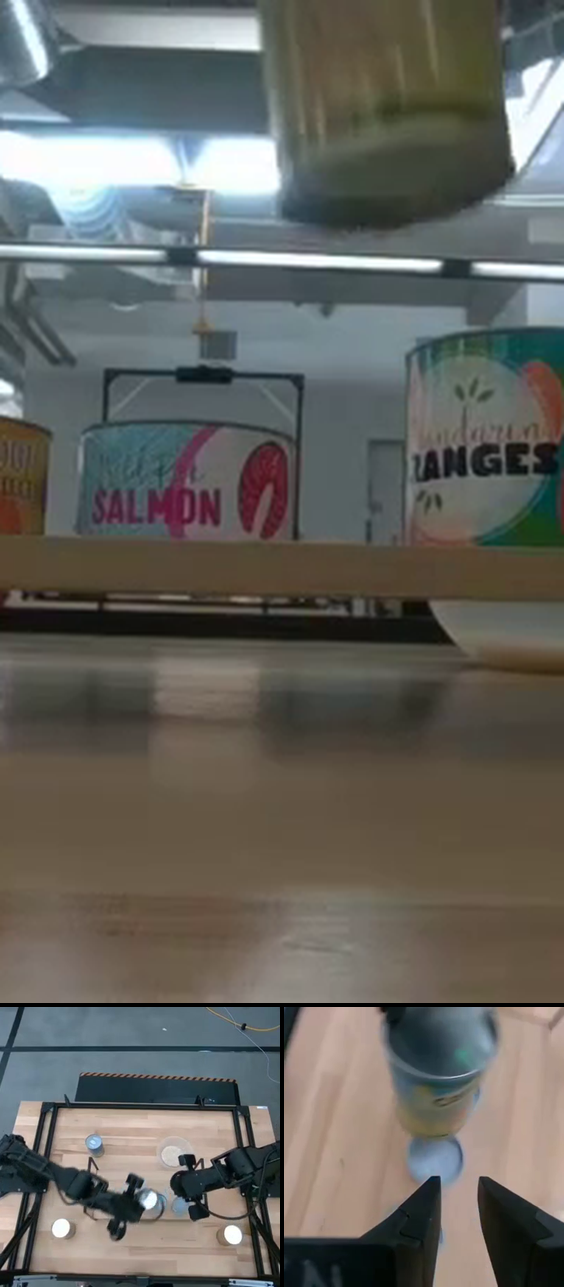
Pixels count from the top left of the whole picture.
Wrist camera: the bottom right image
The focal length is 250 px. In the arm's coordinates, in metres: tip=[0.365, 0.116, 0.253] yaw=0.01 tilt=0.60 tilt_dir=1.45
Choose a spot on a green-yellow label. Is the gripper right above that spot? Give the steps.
Green-yellow label: at (434, 1103)
Where the gripper would land: (428, 1201)
Gap right in the image ≈ -0.010 m (as if seen from straight overhead; perspective puts the point's pixel right of the landing spot)
Gap up in the image ≈ 0.052 m
Image right, in the arm's axes = (cos(yaw), sin(yaw)) = (cos(0.01), sin(0.01)) = (1.000, 0.010)
Image up, in the arm's axes = (-sin(yaw), cos(yaw)) = (-0.010, 1.000)
Move = gap right · image right + gap up · image up = -0.010 · (1.000, 0.010) + 0.052 · (-0.010, 1.000) = (-0.011, 0.052) m
Goal = tip + move = (0.365, 0.116) + (-0.011, 0.052) = (0.354, 0.168) m
Length of the move = √((-0.011)² + 0.052²) = 0.053 m
Lined up (within 0.02 m)? 0.053 ≥ 0.02, so no
